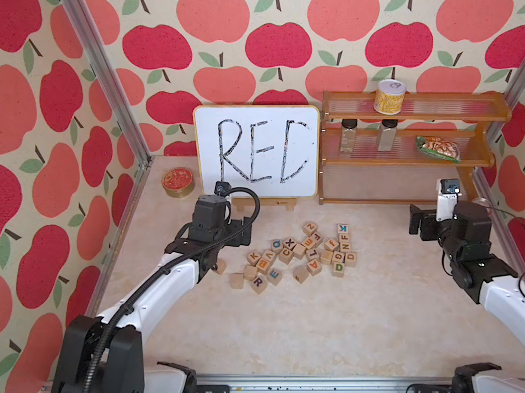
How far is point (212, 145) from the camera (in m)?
0.984
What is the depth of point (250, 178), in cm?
102.6
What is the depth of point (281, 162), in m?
1.005
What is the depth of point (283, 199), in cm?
105.9
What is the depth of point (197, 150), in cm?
99.7
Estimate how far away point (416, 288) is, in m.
0.935
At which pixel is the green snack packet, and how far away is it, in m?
(447, 149), 0.962 m
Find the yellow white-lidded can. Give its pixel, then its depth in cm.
(387, 103), 90.3 cm
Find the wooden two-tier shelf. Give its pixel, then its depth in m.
(433, 151), 0.972 m
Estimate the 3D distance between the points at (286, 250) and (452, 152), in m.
0.531
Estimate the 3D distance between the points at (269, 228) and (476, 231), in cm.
58.6
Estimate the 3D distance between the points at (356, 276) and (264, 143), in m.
0.444
